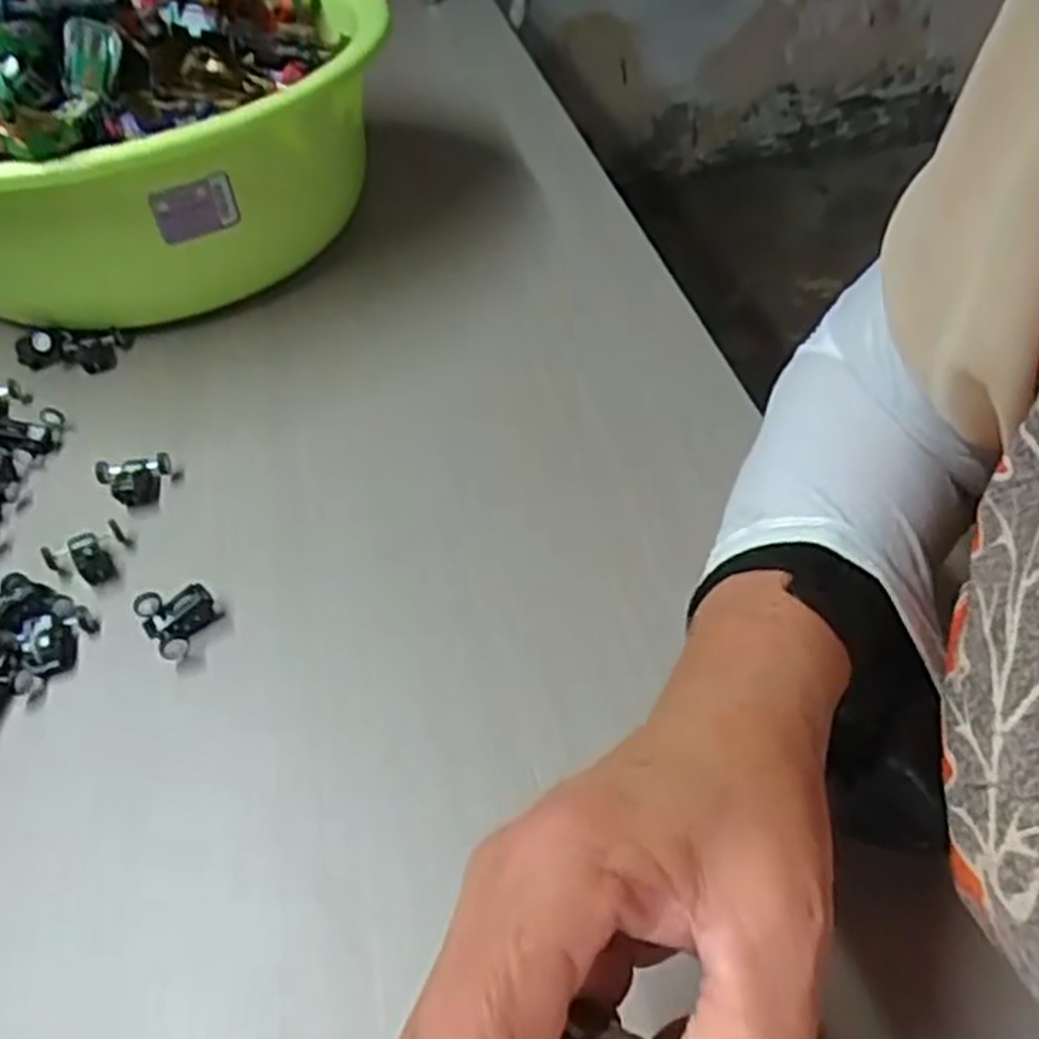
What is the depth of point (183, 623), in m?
0.367
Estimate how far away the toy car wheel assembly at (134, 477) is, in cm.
43.5
